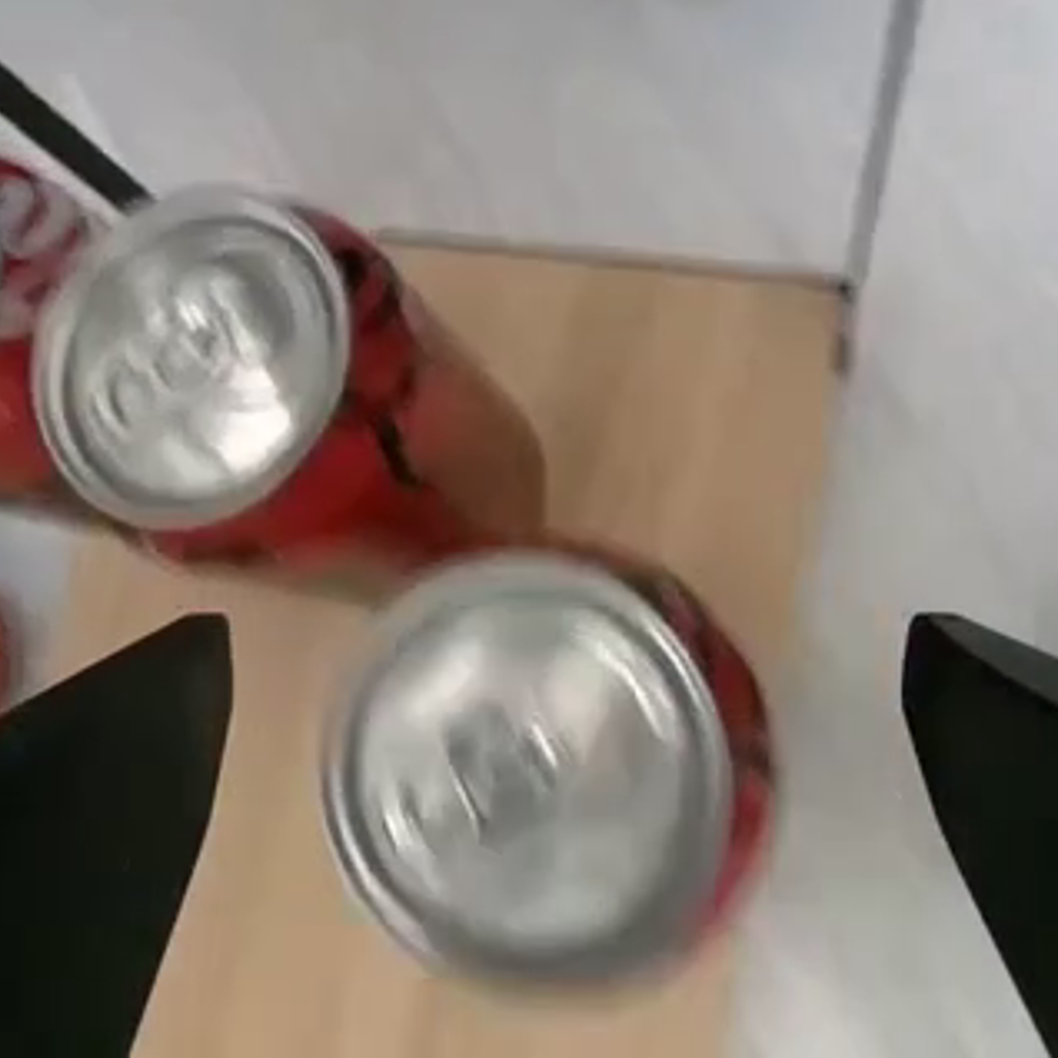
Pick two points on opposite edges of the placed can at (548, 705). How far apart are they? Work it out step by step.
True size ≈ 5.4 cm
Edges: (548, 553), (548, 983)
Size in pixels = 983 - 553 = 430 px
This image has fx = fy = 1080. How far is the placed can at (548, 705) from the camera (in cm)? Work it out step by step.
Distance from the camera = focal length × true size / size in pixels = 1080 × 5.4 / 430 = 13.6 cm
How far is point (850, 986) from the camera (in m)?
0.267
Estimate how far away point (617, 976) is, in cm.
13.3
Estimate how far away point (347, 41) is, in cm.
37.5
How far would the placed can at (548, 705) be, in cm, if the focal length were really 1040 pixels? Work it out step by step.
Distance from the camera = focal length × true size / size in pixels = 1040 × 5.4 / 430 = 13.1 cm
